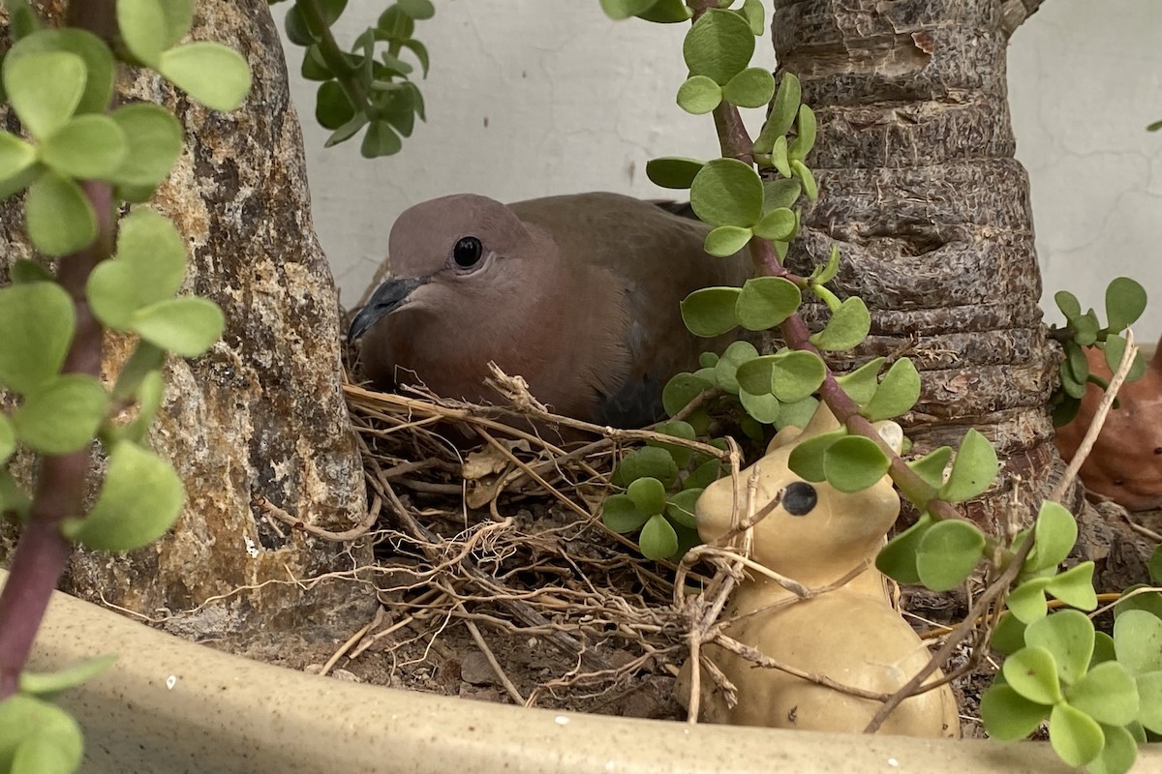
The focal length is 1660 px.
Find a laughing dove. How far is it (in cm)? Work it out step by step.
Pixel: (540, 301)
Edges: (362, 308), (739, 283)
Size in pixels = sqrt((739 - 362)^2 + (308 - 283)^2) = 378 px
Actual size ≈ 14.7 cm
Depth = focal length * actual size / size in pixels = 1660 * 14.7 / 378 = 64.6 cm
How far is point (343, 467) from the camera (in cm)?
51.1
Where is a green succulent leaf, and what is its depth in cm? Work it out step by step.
Pixel: (130, 502)
Edges: (87, 547), (168, 463)
Size in pixels = sqrt((168 - 87)^2 + (547 - 463)^2) = 117 px
Actual size ≈ 2.3 cm
Depth = focal length * actual size / size in pixels = 1660 * 2.3 / 117 = 32.6 cm
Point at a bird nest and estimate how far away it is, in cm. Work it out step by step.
Pixel: (515, 559)
Edges: (348, 385), (672, 716)
Size in pixels = sqrt((672 - 348)^2 + (716 - 385)^2) = 463 px
Actual size ≈ 14.8 cm
Depth = focal length * actual size / size in pixels = 1660 * 14.8 / 463 = 53.1 cm
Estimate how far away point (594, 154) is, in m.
0.86
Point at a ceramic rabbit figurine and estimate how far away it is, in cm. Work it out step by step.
Pixel: (827, 617)
Edges: (777, 436), (853, 731)
Size in pixels = sqrt((853 - 777)^2 + (731 - 436)^2) = 305 px
Actual size ≈ 8.2 cm
Depth = focal length * actual size / size in pixels = 1660 * 8.2 / 305 = 44.6 cm
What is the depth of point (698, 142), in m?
0.86
